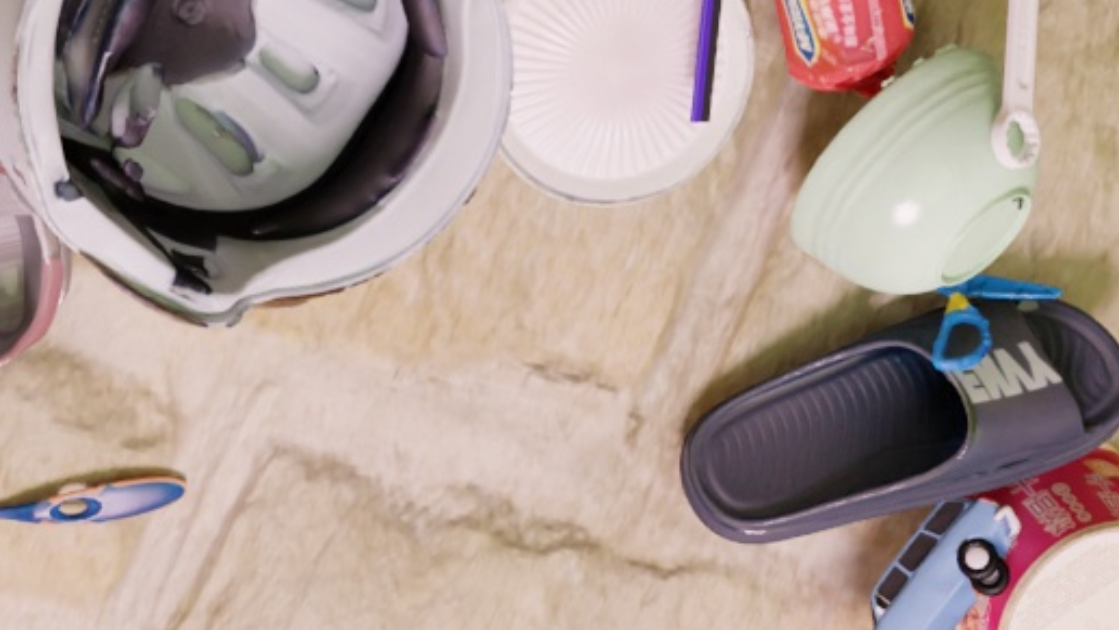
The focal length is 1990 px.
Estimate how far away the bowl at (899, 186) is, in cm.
107.6
